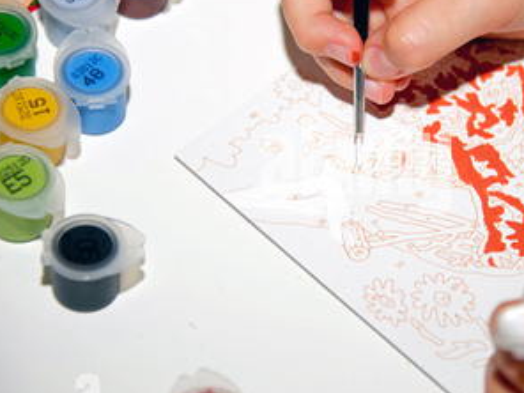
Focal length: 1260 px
* **the blue paint pot at [94, 78] measured length:** 3.6 centimeters
* **width across the blue paint pot at [94, 78]:** 2.4 centimeters
